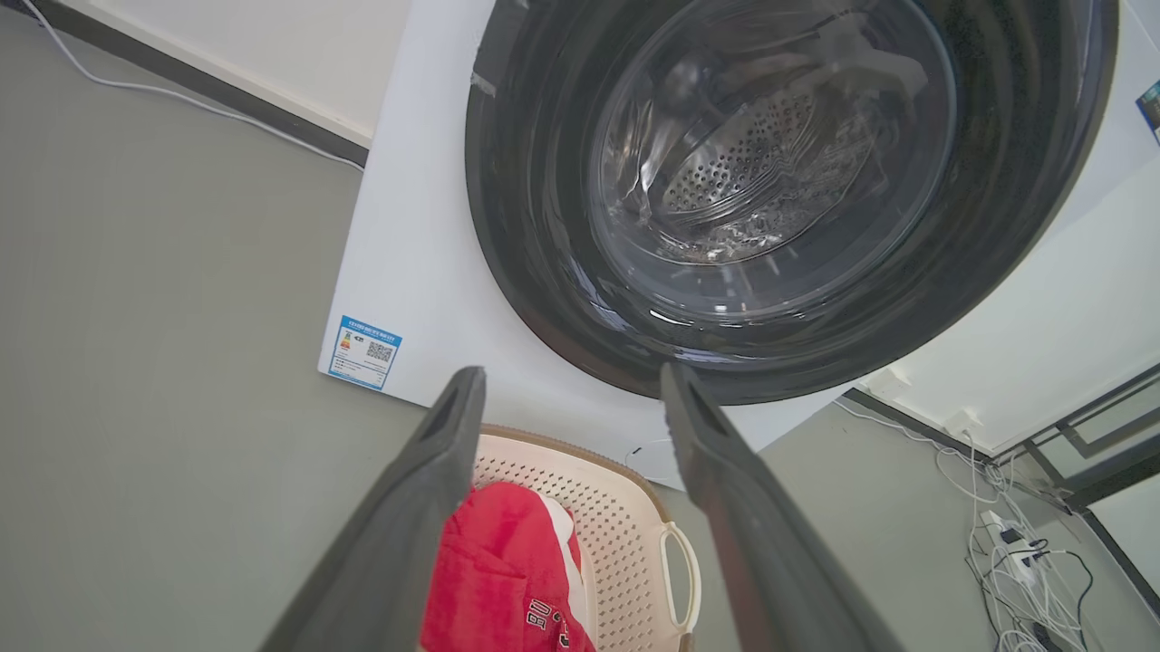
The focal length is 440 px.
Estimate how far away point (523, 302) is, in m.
0.436
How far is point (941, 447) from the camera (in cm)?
175.3
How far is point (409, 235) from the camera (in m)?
0.438
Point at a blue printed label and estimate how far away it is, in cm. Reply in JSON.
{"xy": [368, 345], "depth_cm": 54.2}
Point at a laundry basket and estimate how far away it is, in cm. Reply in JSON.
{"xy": [626, 528], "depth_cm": 54.7}
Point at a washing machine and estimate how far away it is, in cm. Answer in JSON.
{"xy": [730, 186], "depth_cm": 42.3}
